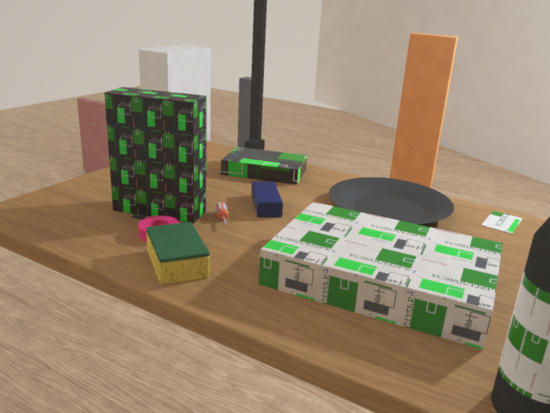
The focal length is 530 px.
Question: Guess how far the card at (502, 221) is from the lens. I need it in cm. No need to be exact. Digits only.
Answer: 99

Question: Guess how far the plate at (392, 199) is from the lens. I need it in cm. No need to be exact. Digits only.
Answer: 106

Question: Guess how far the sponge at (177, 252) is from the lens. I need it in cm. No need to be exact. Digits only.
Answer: 73

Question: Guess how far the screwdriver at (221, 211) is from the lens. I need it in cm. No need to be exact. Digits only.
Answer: 92

